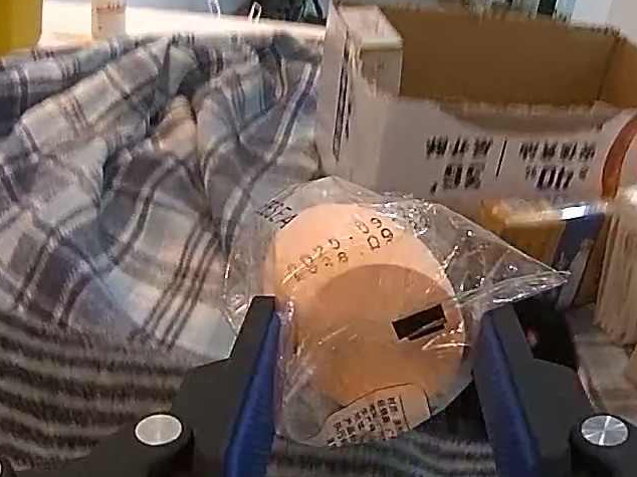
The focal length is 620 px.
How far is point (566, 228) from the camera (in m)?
0.260
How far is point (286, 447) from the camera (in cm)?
15.1
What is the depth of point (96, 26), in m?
0.504
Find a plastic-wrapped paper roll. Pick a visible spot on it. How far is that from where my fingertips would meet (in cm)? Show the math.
Where the fingertips would meet: pixel (379, 314), depth ≈ 13.1 cm
Plastic-wrapped paper roll: pixel (378, 319), depth ≈ 11.8 cm
Forward = object depth - fingertip depth = 11.8 - 13.1 = -1.3 cm
Right of the fingertips ≈ 0.0 cm
Down from the fingertips ≈ -0.2 cm
Distance = √(forward² + right² + down²) = √((-1.3)² + 0.0² + (-0.2)²) = 1.3 cm
